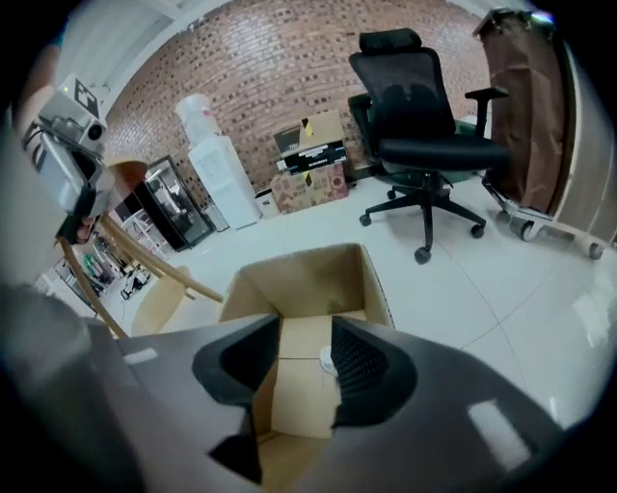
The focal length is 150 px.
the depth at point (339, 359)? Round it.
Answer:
Close to 10 cm.
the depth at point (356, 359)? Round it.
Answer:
Close to 8 cm.
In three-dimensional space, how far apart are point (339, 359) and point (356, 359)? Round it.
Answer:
About 3 cm, straight-line.
